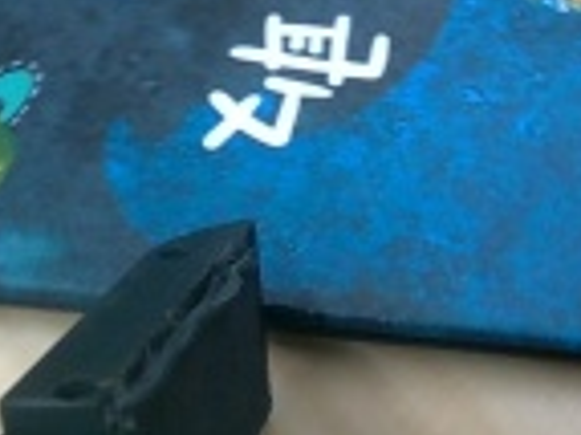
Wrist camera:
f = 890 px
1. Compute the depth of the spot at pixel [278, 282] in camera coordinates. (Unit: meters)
It's about 0.095 meters away.
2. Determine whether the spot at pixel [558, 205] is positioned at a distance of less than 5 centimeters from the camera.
nope
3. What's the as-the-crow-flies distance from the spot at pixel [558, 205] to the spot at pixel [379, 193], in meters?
The distance is about 0.020 meters.
